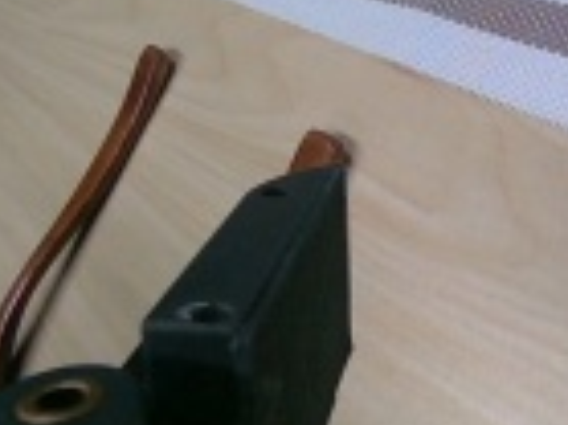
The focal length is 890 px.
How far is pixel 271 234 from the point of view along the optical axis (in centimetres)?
8.7

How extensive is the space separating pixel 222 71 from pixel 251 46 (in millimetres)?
15

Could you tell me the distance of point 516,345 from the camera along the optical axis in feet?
0.56

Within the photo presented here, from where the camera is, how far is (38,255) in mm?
325

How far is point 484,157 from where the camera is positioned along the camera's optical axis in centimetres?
19.4

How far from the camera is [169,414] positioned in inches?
2.91

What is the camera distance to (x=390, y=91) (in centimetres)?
22.6

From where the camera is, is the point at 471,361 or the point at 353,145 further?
the point at 353,145

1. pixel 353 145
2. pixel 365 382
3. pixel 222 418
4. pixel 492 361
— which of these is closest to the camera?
pixel 222 418

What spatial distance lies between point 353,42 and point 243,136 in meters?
0.05

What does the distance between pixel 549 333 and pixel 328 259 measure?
8.8 cm

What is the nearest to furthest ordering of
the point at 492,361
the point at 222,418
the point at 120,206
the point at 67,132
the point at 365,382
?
the point at 222,418
the point at 492,361
the point at 365,382
the point at 120,206
the point at 67,132

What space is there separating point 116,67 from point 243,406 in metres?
0.29

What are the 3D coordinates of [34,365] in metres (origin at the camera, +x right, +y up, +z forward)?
(-0.079, -0.050, 0.325)

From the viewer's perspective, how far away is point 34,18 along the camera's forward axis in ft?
1.42

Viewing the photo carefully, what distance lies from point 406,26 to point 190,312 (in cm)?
16.7

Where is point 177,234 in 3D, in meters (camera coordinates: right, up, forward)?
(-0.030, -0.006, 0.282)

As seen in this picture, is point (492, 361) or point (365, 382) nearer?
point (492, 361)

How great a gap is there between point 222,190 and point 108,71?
10.8 centimetres

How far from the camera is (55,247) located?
324 millimetres

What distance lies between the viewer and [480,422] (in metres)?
0.17

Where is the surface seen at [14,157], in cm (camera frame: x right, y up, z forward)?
(-10.6, 2.3, 39.6)

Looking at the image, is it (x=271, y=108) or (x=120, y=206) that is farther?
(x=120, y=206)
